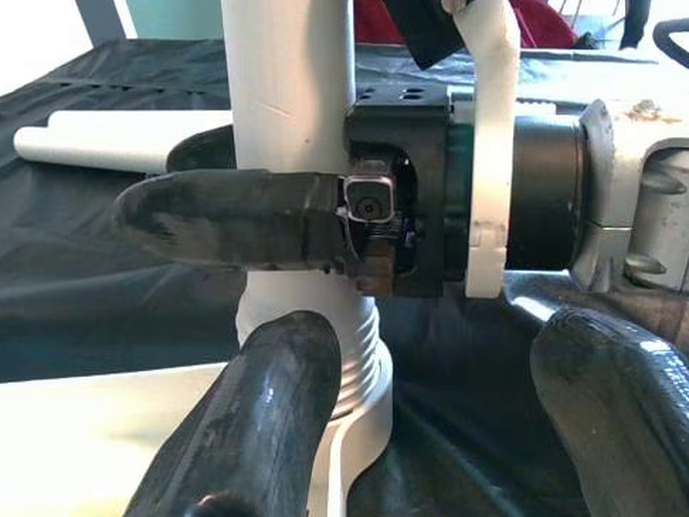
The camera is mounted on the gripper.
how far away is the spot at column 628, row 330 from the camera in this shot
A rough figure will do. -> around 0.08 meters
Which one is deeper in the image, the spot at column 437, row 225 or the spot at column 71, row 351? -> the spot at column 71, row 351
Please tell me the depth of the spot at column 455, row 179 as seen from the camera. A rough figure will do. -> around 0.15 meters
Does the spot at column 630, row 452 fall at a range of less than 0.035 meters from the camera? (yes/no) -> no
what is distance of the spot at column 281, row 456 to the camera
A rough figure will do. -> around 0.07 meters
